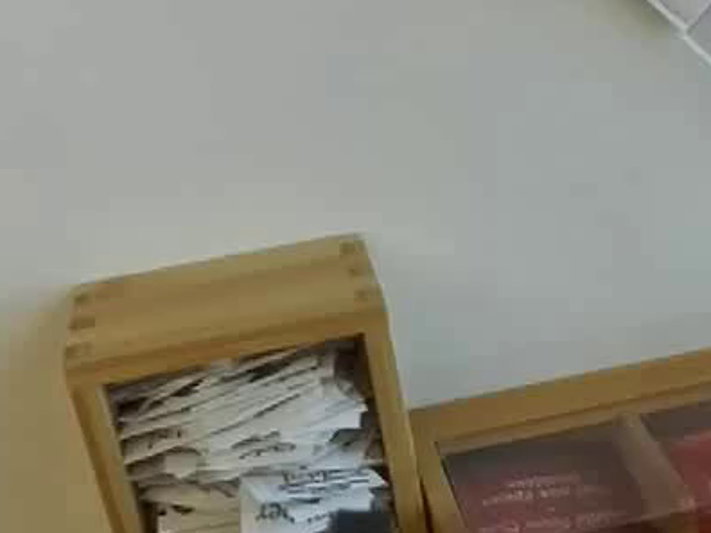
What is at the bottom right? It is a wooden box with a clear top and red packets inside.
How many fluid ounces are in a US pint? There are 16 US fluid ounces in a US pint.
Estimate the camera's range to the tea box @ (641, 386). 44.9 cm or so.
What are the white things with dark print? They are paper packets or slips stacked in a wooden box.
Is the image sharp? No, it's rather soft and blurry.
